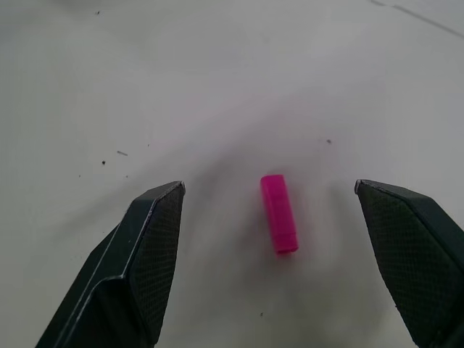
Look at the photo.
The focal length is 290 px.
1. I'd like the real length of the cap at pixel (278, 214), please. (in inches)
1.4 inches.
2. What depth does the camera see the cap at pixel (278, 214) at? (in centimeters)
11.7 centimeters.
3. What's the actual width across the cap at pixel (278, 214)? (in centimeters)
1.1 centimeters.
